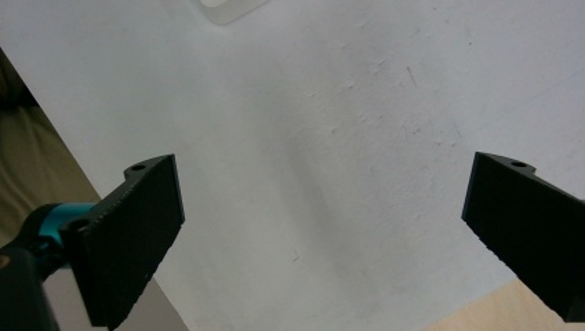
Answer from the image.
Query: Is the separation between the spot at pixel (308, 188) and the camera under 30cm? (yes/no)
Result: Yes
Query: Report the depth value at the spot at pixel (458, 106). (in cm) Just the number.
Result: 21.4
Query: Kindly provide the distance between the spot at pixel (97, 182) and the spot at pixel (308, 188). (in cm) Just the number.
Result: 14.8
